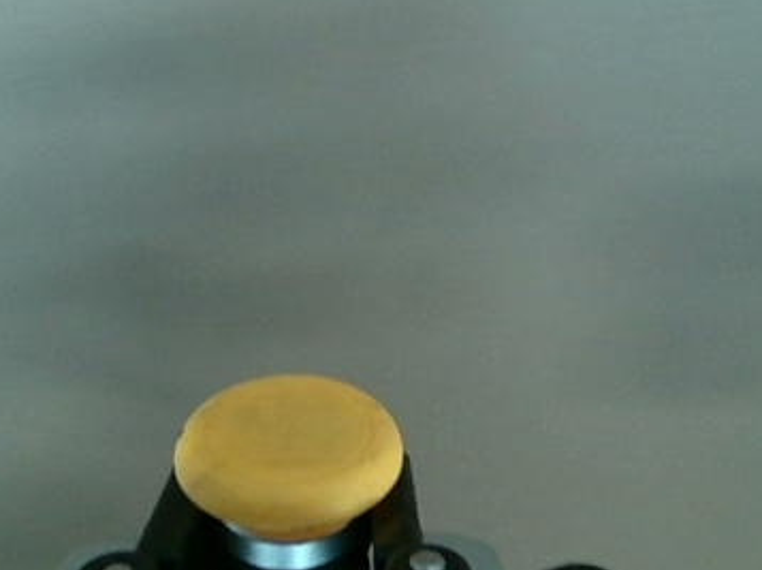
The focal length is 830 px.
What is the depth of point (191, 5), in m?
0.294
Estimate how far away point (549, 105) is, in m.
0.287
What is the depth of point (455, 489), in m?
0.332
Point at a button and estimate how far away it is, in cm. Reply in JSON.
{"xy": [287, 455], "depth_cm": 13.7}
